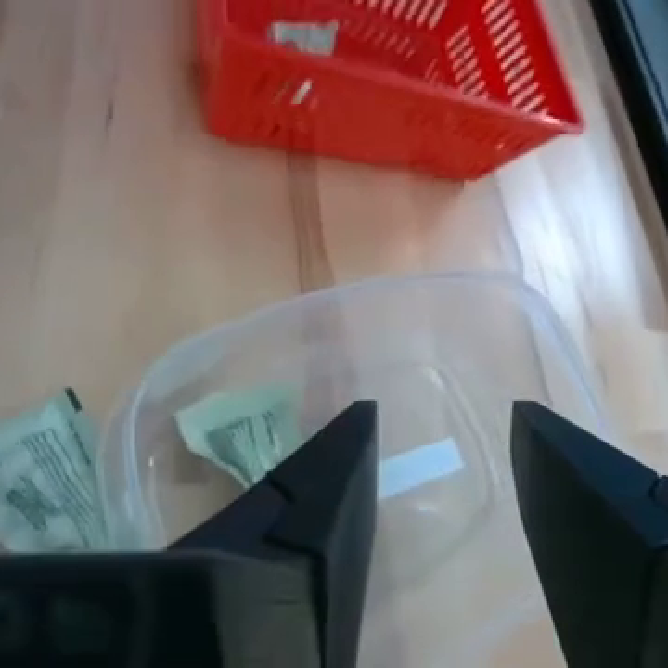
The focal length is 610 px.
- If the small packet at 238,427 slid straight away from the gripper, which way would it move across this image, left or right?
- left
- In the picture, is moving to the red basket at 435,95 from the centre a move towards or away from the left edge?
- away from
